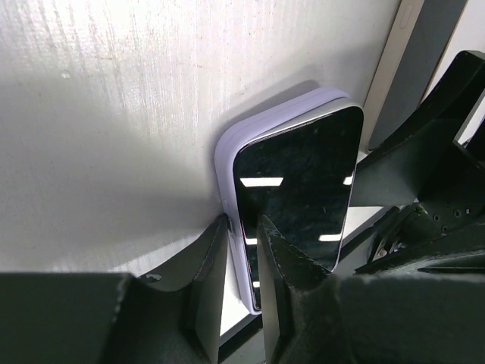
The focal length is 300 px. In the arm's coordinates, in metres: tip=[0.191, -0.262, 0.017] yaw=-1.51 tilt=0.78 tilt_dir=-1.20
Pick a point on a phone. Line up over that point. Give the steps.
Phone: at (285, 161)
Spot straight below the gripper: (240, 220)
Offset right in the image ≈ 0.018 m
Offset up in the image ≈ 0.033 m
Image right, in the arm's axes = (cos(yaw), sin(yaw)) = (cos(-1.51), sin(-1.51)) = (0.061, -0.998)
Image up, in the arm's axes = (-sin(yaw), cos(yaw)) = (0.998, 0.061)
Move = offset right * image right + offset up * image up = 0.018 * (0.061, -0.998) + 0.033 * (0.998, 0.061) = (0.034, -0.016) m
Target = tip + move = (0.191, -0.262) + (0.034, -0.016) = (0.225, -0.278) m
Distance to move = sqrt(0.034^2 + (-0.016)^2) = 0.038 m
Already lined up (within 0.02 m)? 0.038 >= 0.02, so no
